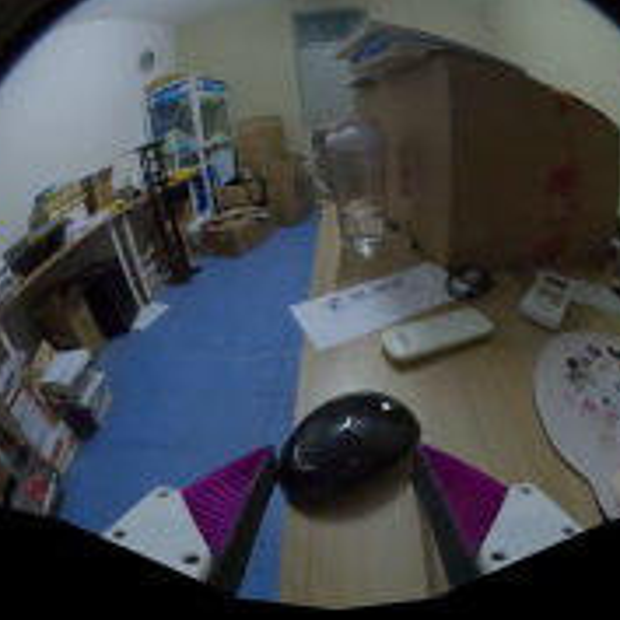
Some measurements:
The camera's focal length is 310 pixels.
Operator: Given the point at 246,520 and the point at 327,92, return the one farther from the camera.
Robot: the point at 327,92
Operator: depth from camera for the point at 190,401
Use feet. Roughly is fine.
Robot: 4 feet
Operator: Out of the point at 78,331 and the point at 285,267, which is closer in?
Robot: the point at 78,331
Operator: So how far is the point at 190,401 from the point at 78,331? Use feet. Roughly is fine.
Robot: 3 feet
